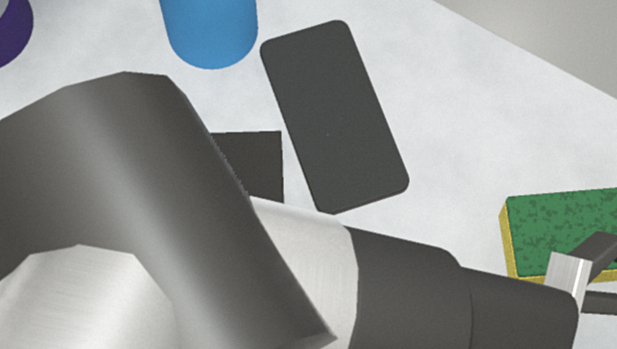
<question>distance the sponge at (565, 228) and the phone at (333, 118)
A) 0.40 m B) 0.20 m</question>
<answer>B) 0.20 m</answer>
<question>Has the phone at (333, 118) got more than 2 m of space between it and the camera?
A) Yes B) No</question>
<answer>B) No</answer>
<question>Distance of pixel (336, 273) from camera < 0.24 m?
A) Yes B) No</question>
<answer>B) No</answer>
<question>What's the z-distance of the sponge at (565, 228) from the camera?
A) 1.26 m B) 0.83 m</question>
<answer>B) 0.83 m</answer>
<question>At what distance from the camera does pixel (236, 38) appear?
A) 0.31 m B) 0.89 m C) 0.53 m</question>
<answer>B) 0.89 m</answer>
